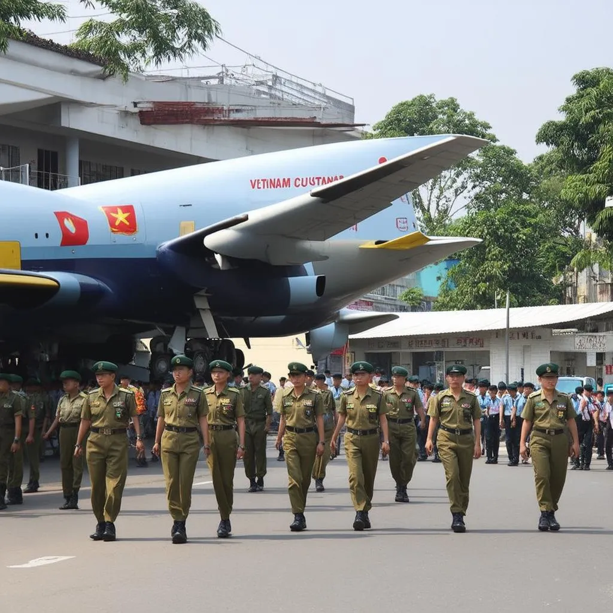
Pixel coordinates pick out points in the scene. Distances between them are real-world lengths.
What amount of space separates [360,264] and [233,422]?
10558mm

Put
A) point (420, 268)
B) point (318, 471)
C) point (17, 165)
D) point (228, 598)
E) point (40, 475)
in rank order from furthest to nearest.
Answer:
1. point (17, 165)
2. point (420, 268)
3. point (40, 475)
4. point (318, 471)
5. point (228, 598)

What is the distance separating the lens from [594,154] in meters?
39.7

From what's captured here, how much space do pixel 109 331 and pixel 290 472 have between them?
38.4 ft

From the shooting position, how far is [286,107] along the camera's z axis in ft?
140

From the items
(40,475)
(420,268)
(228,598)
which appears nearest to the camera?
(228,598)

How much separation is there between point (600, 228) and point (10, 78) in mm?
19587

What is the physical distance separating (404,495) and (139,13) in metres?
14.6

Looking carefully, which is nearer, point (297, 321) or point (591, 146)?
point (297, 321)

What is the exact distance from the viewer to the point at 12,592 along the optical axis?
7.01 meters

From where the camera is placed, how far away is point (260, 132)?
41219 mm

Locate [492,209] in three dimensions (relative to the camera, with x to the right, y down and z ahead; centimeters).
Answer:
(1043, -546, 5772)

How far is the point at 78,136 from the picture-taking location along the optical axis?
3559 cm

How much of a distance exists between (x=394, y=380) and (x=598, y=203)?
24.0 meters

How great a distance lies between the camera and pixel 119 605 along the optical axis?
21.5ft

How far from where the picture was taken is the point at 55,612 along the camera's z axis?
6.40 metres

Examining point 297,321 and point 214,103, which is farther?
point 214,103

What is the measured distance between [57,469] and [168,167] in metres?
24.9

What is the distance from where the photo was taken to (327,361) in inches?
1497

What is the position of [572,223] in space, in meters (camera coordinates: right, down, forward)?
(13.89, -4.33, 53.69)

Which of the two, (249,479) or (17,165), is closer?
(249,479)

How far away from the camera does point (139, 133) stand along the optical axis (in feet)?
121

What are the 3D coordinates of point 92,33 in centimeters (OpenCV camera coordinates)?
(-508, -648, 2441)
